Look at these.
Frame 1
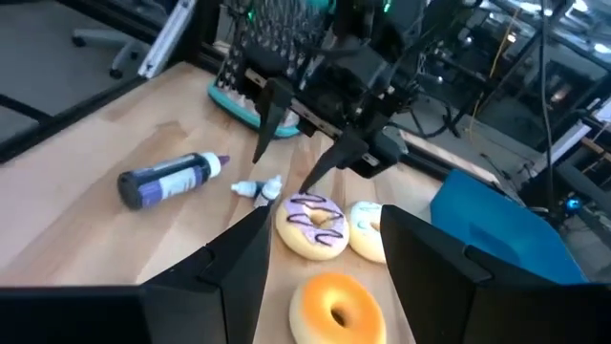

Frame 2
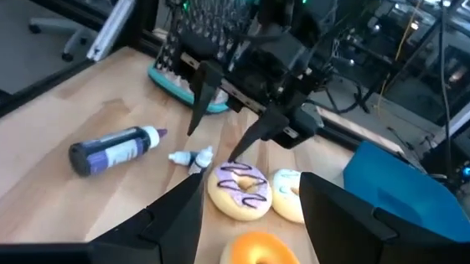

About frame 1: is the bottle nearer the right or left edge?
left
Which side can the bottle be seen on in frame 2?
left
